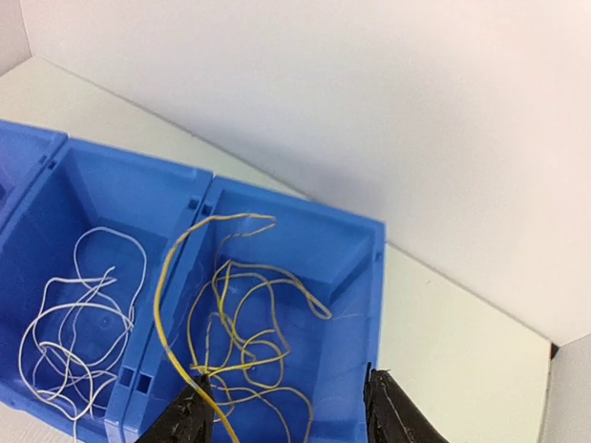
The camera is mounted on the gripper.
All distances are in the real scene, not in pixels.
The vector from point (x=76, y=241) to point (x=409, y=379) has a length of 38.8 centimetres.
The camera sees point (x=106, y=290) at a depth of 28.9 centimetres.
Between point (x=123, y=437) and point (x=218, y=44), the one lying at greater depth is point (x=218, y=44).
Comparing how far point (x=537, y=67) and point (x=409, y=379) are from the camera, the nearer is point (x=537, y=67).
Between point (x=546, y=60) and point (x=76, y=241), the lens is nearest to point (x=546, y=60).
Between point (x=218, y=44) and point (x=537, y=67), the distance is 31.7 centimetres.
